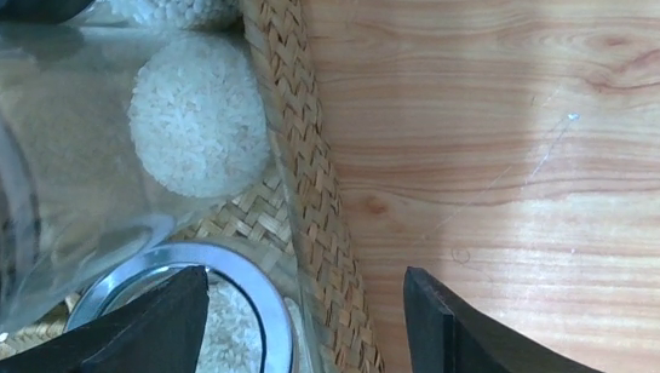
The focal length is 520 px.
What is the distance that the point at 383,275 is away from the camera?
0.230 meters

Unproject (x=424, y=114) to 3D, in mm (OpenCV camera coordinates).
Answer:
(38, -28, 209)

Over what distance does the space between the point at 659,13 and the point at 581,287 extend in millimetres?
104

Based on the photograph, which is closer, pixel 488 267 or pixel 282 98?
pixel 282 98

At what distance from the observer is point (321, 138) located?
0.643 feet

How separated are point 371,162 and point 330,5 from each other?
65 millimetres

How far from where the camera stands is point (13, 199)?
8.3 centimetres

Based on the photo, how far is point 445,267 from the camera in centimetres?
22.1

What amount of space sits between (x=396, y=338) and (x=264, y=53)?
0.471 ft

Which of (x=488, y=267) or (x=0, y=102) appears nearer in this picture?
(x=0, y=102)

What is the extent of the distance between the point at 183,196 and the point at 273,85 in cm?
4.3

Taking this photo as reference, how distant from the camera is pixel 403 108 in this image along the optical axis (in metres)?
0.211

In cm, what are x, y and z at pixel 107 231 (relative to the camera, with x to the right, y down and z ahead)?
(-4.9, 1.0, 11.4)

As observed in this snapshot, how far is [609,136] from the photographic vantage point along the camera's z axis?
19.2 cm

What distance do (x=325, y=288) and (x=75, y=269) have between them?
0.300 feet

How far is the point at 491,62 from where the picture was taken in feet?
0.649

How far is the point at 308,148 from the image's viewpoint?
0.183 metres

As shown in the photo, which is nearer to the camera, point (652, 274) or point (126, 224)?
point (126, 224)

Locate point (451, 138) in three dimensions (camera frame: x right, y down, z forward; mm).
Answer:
(48, -19, 208)

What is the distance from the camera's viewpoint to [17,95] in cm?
9.1

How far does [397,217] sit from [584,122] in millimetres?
80

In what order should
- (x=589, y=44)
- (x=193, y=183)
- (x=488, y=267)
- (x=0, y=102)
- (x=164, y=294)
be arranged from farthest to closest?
1. (x=488, y=267)
2. (x=589, y=44)
3. (x=193, y=183)
4. (x=164, y=294)
5. (x=0, y=102)

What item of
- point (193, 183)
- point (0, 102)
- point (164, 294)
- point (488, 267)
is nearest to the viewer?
point (0, 102)
